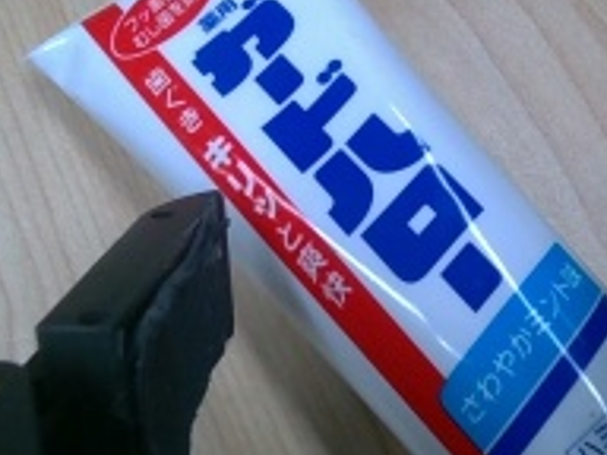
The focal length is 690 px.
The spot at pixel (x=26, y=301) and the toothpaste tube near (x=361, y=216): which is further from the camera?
spot at pixel (x=26, y=301)
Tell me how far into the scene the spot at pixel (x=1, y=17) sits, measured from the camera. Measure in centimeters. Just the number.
15.1
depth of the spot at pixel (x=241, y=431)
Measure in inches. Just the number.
5.1
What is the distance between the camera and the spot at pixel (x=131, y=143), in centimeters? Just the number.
13.0
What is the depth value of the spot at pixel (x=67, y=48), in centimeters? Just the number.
13.4
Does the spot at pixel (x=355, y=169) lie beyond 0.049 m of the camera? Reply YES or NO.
YES.
